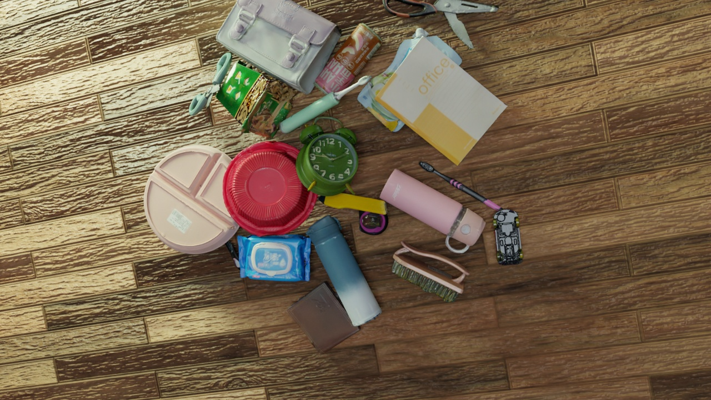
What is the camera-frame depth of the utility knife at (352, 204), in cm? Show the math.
Edge pixels: (318, 198), (386, 207)
Physical size across the line of sight: about 13.3 cm
Size in pixels = sqrt((386 - 318)^2 + (207 - 198)^2) = 69 px
Focal length: about 510 px
Distance = focal length * physical size / size in pixels = 510 * 13.3 / 69 = 98.3 cm
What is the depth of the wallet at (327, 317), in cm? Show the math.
Edge pixels: (305, 294), (340, 343)
Physical size across the line of sight: about 12.1 cm
Size in pixels = sqrt((340 - 305)^2 + (343 - 294)^2) = 60 px
Distance = focal length * physical size / size in pixels = 510 * 12.1 / 60 = 102.8 cm
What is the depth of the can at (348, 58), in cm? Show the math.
Edge pixels: (373, 30), (323, 93)
Physical size across the line of sight: about 15.3 cm
Size in pixels = sqrt((373 - 323)^2 + (93 - 30)^2) = 80 px
Distance = focal length * physical size / size in pixels = 510 * 15.3 / 80 = 97.5 cm
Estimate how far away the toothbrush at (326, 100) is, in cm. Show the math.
Edge pixels: (280, 130), (370, 76)
Physical size across the line of sight: about 20.0 cm
Size in pixels = sqrt((370 - 280)^2 + (130 - 76)^2) = 105 px
Distance = focal length * physical size / size in pixels = 510 * 20.0 / 105 = 97.1 cm
